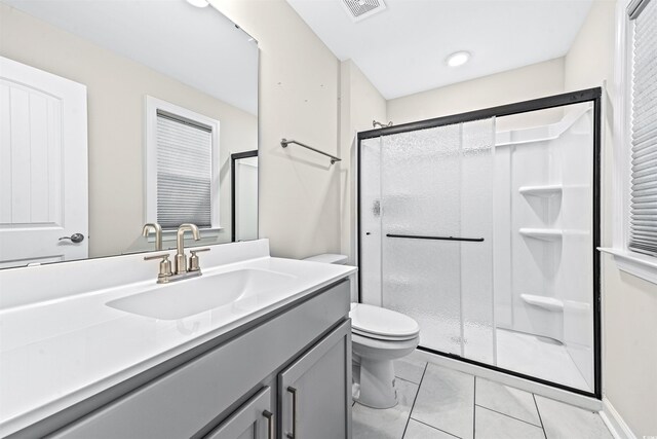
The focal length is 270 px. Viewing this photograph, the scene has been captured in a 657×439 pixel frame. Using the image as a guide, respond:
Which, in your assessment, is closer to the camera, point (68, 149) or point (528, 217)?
point (68, 149)

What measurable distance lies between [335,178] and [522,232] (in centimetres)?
164

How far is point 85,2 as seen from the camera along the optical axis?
82 centimetres

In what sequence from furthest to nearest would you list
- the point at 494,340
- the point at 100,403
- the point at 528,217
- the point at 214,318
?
the point at 528,217
the point at 494,340
the point at 214,318
the point at 100,403

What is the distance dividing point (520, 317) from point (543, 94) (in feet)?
6.20

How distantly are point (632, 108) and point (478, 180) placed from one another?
0.71 m

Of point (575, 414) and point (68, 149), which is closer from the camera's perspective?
point (68, 149)

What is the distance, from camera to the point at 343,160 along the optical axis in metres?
2.22

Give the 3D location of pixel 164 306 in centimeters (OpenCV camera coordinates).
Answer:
(-51, 27, 84)

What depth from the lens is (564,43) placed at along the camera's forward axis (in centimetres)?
202

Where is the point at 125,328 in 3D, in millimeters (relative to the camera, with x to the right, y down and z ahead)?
(-404, 217, 539)

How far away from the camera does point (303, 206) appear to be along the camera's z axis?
1.78m

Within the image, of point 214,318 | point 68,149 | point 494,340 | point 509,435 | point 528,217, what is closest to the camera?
point 214,318

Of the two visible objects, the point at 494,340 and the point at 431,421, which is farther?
the point at 494,340

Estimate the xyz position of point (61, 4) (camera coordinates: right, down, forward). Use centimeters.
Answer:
(-76, -61, 77)

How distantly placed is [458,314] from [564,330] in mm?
868

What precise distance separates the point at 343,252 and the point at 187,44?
1.64m

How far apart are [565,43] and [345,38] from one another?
5.40 ft

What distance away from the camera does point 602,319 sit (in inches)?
56.2

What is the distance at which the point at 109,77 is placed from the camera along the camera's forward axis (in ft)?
2.83

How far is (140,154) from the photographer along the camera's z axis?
0.94 meters

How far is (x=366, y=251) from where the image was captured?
223 cm

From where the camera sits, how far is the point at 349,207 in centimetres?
223
